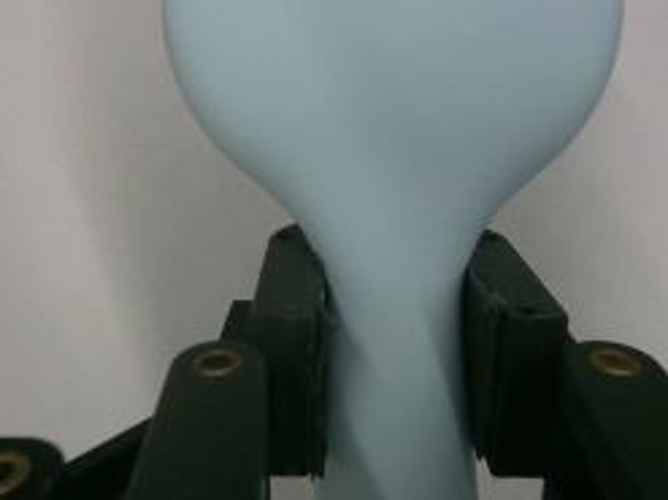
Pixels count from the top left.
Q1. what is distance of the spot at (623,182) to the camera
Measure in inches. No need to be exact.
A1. 6

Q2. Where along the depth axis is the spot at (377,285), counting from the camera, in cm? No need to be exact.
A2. 9

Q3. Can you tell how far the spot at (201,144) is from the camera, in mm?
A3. 164

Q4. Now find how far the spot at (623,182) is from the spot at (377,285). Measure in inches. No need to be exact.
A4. 4

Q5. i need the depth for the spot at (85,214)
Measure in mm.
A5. 157

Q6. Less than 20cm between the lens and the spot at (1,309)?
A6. yes

